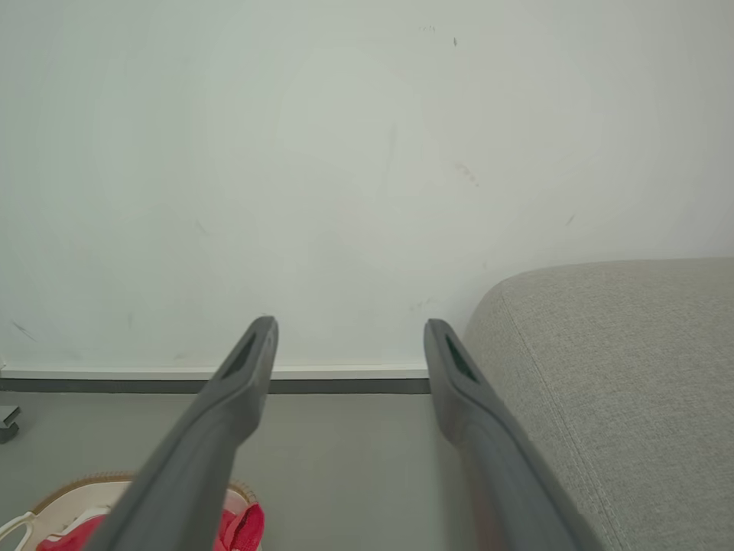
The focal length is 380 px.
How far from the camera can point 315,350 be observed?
71.5 centimetres

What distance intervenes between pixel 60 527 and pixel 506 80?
79.9cm

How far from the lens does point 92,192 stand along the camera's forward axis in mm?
598

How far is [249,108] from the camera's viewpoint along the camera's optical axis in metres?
0.533

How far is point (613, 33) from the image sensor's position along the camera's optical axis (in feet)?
1.535

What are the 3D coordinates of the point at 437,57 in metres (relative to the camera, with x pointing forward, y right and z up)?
(0.494, 0.088, 0.274)

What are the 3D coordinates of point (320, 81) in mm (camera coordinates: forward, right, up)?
(514, -63, 257)

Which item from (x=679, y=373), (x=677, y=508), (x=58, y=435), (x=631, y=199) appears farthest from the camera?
(x=58, y=435)

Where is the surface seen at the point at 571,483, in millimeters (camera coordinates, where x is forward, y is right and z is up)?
(242, 138, -139)

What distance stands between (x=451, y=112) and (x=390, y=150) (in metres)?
0.093

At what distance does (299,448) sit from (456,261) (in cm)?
42.3

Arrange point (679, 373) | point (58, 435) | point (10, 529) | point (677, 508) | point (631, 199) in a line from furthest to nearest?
1. point (58, 435)
2. point (631, 199)
3. point (10, 529)
4. point (679, 373)
5. point (677, 508)

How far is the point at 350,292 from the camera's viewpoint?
25.73 inches

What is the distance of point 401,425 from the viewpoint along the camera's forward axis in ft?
2.220

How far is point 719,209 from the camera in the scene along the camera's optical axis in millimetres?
549

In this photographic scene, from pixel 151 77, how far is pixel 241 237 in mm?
249

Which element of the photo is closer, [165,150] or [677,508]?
[677,508]

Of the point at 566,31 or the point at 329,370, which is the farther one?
the point at 329,370

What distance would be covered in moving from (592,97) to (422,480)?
595 millimetres

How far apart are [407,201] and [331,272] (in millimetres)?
173

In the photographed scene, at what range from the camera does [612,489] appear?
224 mm

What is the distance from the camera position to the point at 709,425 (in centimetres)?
23.2

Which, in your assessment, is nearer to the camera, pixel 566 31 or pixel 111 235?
pixel 566 31
